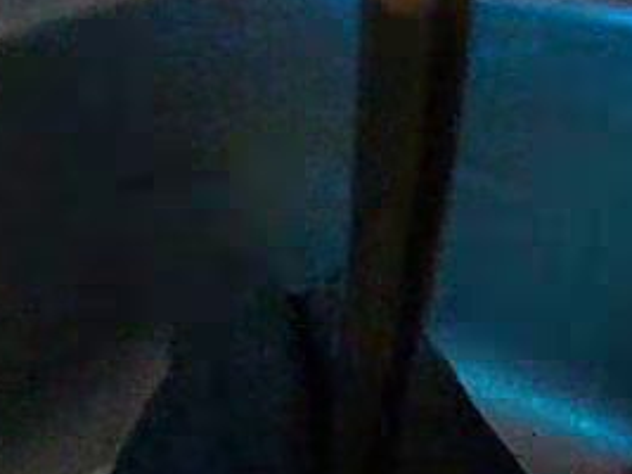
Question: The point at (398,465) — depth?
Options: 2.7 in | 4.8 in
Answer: 2.7 in

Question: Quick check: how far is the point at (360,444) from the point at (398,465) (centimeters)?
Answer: 0.3 cm

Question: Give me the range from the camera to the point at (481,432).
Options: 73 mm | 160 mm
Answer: 73 mm

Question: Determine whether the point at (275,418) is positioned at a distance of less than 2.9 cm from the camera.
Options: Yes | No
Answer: No

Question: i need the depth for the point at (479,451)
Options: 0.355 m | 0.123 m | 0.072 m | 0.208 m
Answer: 0.072 m

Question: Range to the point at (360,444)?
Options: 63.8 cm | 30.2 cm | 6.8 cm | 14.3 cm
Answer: 6.8 cm

